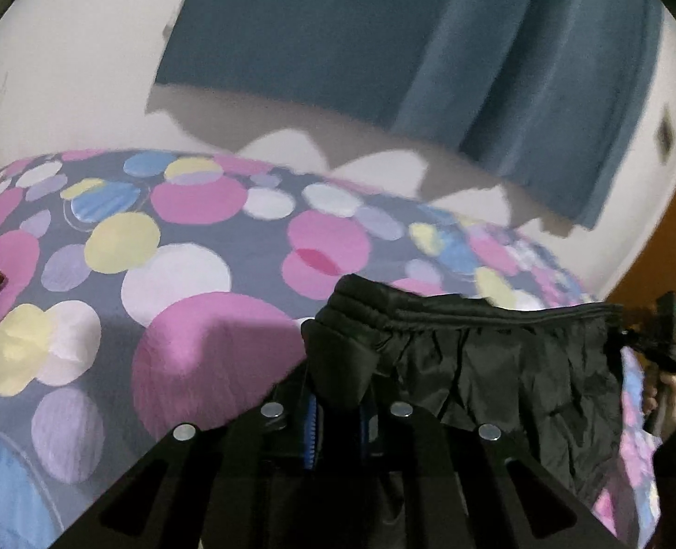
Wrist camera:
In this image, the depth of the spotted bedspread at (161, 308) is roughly 8.9 inches.
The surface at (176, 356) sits 7.9 inches from the camera.
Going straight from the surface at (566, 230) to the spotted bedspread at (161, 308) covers 55.4 inches.
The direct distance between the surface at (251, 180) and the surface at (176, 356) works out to 12.9 inches.
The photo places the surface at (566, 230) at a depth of 38.1 inches.
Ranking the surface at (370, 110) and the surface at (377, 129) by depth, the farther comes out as the surface at (377, 129).
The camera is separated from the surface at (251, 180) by 17.4 inches.
